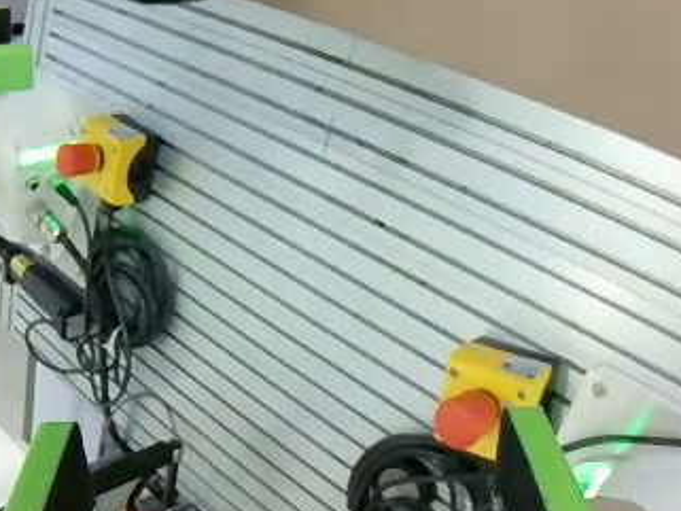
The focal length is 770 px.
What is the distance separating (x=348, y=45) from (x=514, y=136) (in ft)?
0.563

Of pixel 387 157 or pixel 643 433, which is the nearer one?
pixel 643 433

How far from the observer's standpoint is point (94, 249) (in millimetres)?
882

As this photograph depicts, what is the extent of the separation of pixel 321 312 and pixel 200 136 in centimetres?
22.4

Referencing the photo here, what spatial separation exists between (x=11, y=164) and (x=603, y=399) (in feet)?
2.186

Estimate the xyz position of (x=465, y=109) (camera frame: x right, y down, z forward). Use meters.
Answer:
(0.100, -0.115, 0.599)

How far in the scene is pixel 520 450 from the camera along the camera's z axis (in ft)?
0.461

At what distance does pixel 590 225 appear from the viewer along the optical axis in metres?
0.556

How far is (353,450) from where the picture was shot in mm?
739

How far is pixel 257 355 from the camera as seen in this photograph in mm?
796

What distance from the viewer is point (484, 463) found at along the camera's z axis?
633mm

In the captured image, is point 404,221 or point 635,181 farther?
point 404,221

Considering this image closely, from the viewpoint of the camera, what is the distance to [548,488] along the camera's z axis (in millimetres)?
125

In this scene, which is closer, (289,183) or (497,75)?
(497,75)

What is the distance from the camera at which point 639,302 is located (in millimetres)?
542

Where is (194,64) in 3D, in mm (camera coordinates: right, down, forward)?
(-150, -196, 770)

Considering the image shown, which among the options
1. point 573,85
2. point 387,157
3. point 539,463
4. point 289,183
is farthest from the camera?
point 289,183

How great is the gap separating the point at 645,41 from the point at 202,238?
539 millimetres

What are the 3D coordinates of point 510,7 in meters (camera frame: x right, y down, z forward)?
(0.099, -0.141, 0.421)

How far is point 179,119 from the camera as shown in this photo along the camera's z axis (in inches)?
31.50

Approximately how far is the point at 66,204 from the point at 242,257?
0.255 m

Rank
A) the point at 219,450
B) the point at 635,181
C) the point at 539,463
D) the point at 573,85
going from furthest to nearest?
the point at 219,450
the point at 635,181
the point at 573,85
the point at 539,463

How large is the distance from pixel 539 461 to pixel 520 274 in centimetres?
47.8
